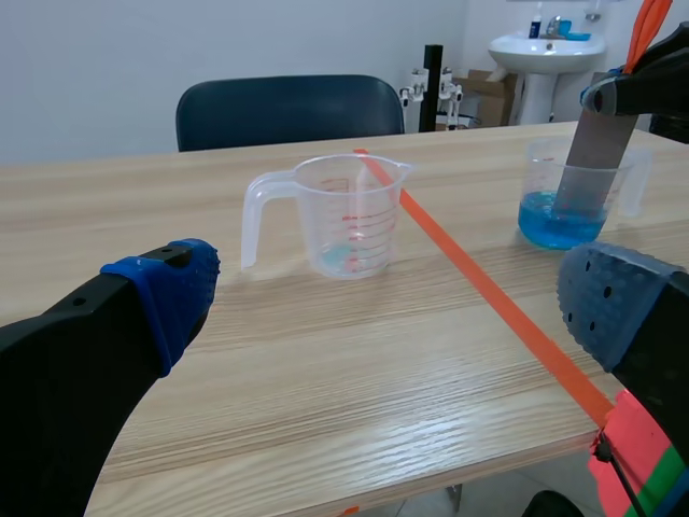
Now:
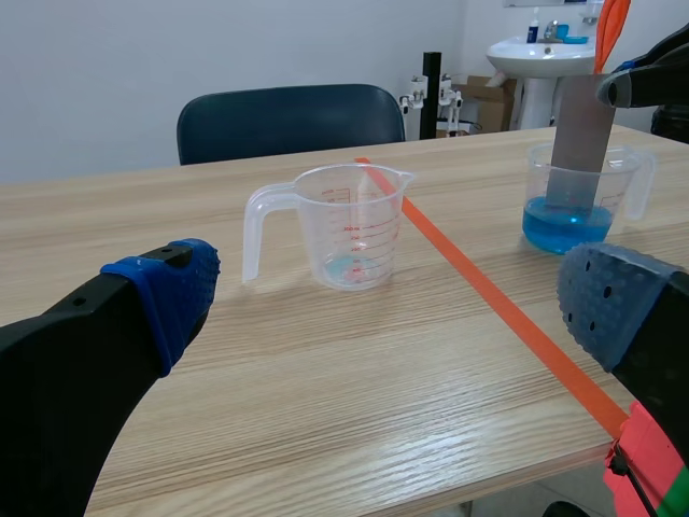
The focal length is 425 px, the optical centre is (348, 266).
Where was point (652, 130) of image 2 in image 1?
[651, 129]
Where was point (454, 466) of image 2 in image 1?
[445, 451]
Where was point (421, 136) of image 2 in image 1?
[420, 129]
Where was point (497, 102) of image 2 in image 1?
[498, 97]
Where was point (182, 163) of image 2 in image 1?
[180, 149]
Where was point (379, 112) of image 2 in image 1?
[379, 104]
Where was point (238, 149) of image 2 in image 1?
[237, 137]
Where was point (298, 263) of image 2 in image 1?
[296, 251]
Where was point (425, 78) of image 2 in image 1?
[426, 71]
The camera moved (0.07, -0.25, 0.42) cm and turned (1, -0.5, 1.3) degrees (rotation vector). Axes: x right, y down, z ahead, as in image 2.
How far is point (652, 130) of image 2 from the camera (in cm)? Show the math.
Match in image 1: (651, 129)
Lens distortion: small
With the camera's turn undone = (651, 129) rotated by (-1, 0.5, -1.3) degrees = (652, 129)
Shift in y = 129 - 130 = -1 px, too small to triangulate
Estimated depth ≈ 220.4 cm
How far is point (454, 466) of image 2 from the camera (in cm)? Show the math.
Match in image 1: (445, 451)
Lens distortion: small
With the camera's turn undone = (445, 451) rotated by (-1, 0.5, -1.3) degrees = (454, 458)
Shift in y = 458 - 466 = -8 px, too small to triangulate
Estimated depth ≈ 22.0 cm
